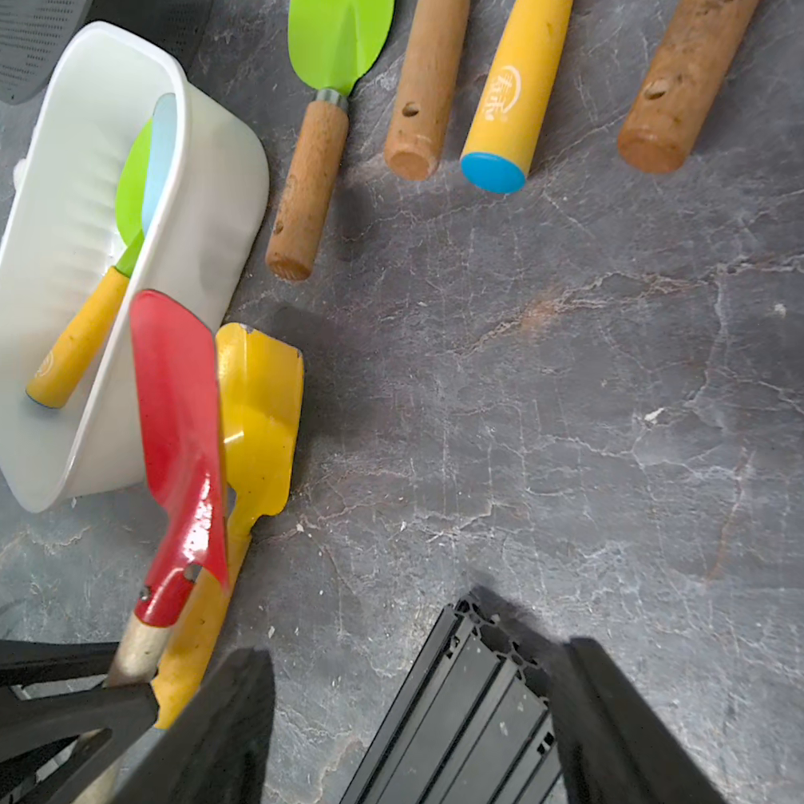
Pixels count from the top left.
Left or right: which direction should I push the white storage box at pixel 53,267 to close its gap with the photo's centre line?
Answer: right
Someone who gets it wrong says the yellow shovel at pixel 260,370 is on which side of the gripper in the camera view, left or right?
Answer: right
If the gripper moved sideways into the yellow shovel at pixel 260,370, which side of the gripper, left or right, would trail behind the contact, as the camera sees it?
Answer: right
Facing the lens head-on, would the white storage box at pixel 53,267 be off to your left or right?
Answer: right
